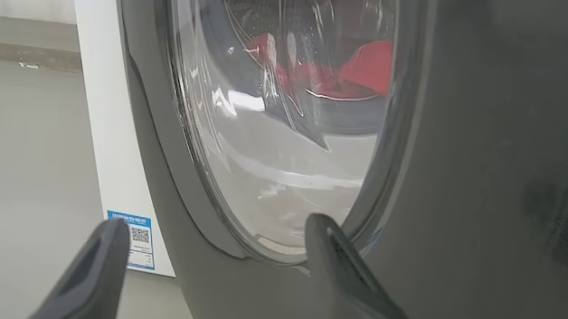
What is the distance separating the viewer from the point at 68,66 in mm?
1347

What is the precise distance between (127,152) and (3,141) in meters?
0.64

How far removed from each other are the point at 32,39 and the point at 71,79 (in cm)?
19.7

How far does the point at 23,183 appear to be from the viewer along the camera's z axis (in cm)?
87.0

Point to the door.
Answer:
(557, 107)

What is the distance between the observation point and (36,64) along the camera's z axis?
1.36 meters

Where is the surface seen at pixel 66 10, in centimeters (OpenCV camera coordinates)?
(-72.9, -50.4, 143.8)

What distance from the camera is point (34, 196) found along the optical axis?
0.84 meters

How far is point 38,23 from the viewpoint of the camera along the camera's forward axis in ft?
4.85

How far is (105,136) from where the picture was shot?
0.55 metres

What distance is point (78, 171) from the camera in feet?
3.06

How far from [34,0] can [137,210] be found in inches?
46.75

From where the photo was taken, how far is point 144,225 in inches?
24.50

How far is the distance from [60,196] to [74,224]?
0.332 ft

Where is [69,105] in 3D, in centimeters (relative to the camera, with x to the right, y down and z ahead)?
(-59.9, -15.2, 118.8)
